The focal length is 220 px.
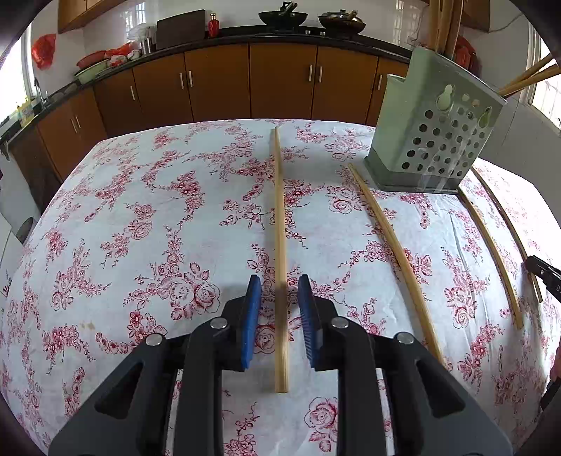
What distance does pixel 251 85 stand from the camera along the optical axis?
1.044m

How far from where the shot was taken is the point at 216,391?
0.143 feet

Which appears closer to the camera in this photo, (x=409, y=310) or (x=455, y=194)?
(x=409, y=310)

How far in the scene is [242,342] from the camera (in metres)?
0.066

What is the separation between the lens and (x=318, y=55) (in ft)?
2.965

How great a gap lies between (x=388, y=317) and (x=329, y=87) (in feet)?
4.297

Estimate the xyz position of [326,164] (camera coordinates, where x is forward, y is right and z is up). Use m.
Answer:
(0.211, 0.047, 0.065)

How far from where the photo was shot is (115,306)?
0.108 metres

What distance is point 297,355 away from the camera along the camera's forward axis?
0.337 ft

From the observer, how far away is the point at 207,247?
14.4 cm

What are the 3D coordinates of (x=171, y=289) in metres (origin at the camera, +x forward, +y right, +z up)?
(0.122, -0.069, -0.039)

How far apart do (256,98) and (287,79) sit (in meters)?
0.221

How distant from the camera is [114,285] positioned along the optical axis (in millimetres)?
118

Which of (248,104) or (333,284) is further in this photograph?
(248,104)

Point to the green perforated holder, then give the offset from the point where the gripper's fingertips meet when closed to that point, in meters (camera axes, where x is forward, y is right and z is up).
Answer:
(431, 133), offset (0.010, 0.132, 0.117)

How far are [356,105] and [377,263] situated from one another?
4.398 ft

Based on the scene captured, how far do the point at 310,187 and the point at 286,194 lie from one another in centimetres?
2.3

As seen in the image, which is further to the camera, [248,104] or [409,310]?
[248,104]
